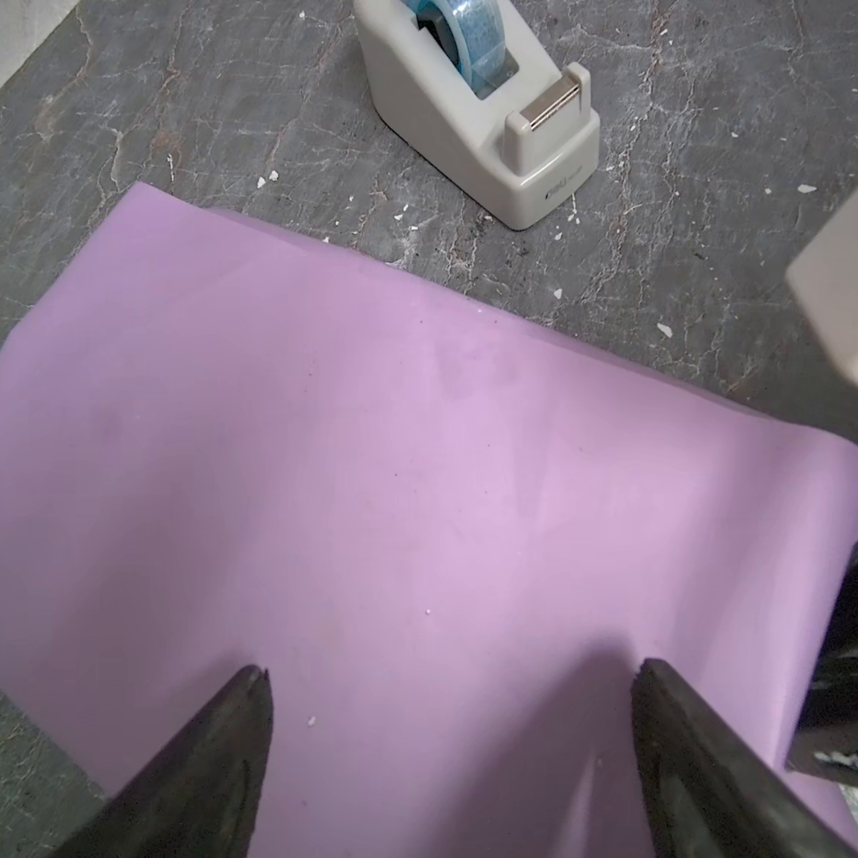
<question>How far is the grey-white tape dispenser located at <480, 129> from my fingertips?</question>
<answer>approx. 19.5 cm</answer>
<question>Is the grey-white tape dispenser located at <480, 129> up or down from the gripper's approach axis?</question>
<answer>up</answer>
